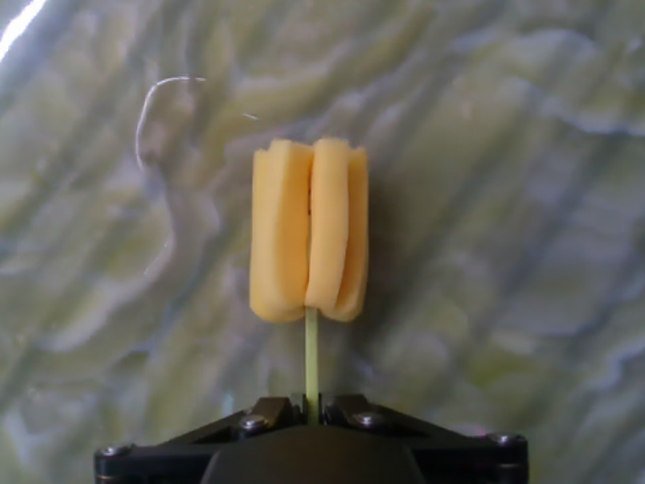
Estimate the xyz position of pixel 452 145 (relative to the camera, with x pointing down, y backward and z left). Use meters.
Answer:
(-0.044, -0.277, -0.059)

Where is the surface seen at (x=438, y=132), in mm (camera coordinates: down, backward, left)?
(-50, -278, -53)

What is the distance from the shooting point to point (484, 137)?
0.910 ft

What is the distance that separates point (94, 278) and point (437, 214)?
0.160m

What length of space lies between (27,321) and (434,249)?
189mm

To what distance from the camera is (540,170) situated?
27.7 cm

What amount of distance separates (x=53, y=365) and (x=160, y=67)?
144mm

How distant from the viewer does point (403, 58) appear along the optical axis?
27.8cm

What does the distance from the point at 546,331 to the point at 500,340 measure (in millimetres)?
21

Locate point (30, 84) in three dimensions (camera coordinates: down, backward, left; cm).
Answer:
(-7.3, -28.0, 13.4)

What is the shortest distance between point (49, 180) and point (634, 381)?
0.281m

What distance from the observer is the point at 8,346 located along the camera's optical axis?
279 millimetres

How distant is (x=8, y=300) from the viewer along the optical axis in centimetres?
27.9

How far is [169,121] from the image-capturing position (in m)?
0.279

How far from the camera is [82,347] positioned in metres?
0.278

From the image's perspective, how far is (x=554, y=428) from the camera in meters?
0.275

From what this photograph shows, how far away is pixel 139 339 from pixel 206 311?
0.033m

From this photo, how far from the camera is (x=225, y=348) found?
0.278m
